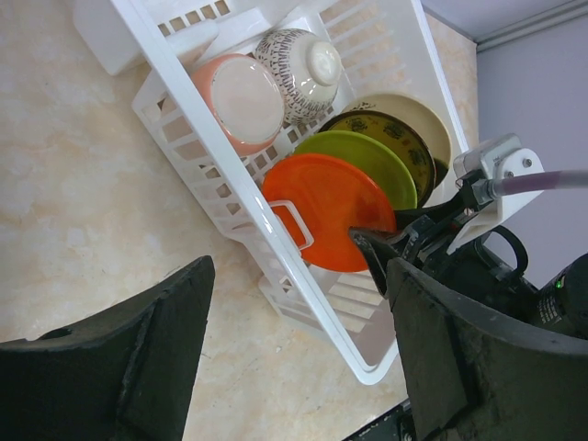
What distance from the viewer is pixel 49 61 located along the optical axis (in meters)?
0.290

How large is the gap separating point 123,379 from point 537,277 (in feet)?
2.978

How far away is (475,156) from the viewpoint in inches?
8.48

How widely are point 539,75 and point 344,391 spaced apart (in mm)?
765

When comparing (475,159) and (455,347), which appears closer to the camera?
(455,347)

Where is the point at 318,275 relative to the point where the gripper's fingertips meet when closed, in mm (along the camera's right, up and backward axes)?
(25, -52, -322)

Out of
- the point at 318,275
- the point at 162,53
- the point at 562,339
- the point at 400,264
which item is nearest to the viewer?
the point at 562,339

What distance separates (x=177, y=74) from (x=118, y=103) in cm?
14.3

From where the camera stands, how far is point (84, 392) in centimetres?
6.3

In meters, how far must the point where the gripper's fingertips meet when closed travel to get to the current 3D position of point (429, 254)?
0.140

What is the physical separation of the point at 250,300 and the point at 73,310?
0.178 m

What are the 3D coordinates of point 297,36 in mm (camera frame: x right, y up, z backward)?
(-2, 205, -397)

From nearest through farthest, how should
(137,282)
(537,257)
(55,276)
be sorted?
(55,276)
(137,282)
(537,257)

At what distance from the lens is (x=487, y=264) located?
10.40 inches

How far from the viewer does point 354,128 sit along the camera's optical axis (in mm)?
412

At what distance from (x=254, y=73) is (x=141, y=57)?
89 millimetres

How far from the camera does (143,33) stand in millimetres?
202

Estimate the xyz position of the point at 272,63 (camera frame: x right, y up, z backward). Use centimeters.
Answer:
(-2.9, 17.3, -39.3)

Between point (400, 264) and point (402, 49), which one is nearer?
point (400, 264)

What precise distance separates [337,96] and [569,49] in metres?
0.584

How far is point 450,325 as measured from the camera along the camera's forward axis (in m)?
0.087

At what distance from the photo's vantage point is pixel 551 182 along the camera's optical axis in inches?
7.46

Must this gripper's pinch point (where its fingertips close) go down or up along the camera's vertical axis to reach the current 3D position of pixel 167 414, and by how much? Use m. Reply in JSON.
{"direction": "down", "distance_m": 0.036}

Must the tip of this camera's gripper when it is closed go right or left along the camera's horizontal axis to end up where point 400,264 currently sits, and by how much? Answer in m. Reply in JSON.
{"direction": "right", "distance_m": 0.038}

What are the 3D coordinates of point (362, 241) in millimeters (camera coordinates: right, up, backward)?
(61, -19, -343)

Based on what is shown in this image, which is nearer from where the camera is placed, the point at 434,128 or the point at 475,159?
the point at 475,159

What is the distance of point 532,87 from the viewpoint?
77.8 cm
